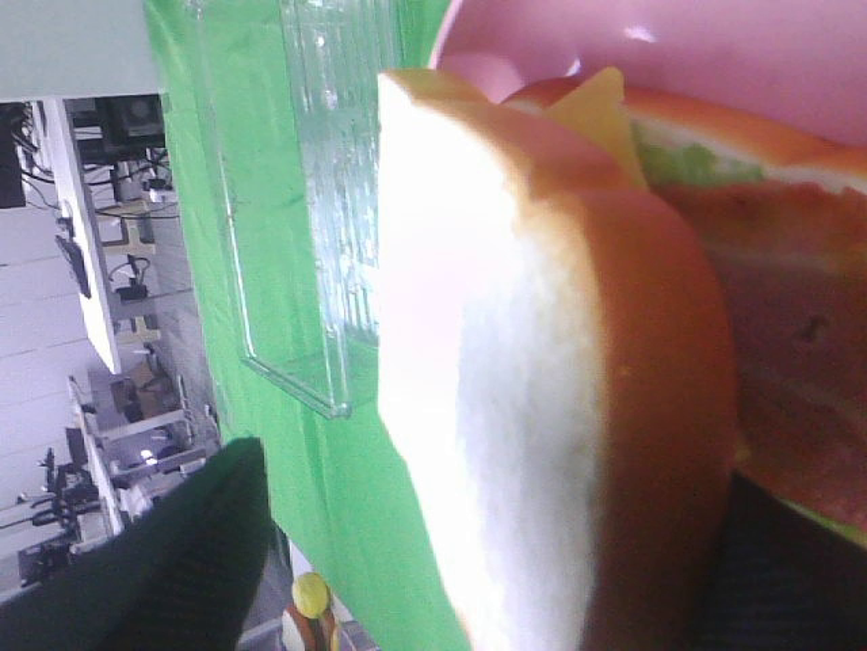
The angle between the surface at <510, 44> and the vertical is 41°.
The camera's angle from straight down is 60°.
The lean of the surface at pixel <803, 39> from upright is 90°.
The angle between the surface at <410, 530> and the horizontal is 0°.
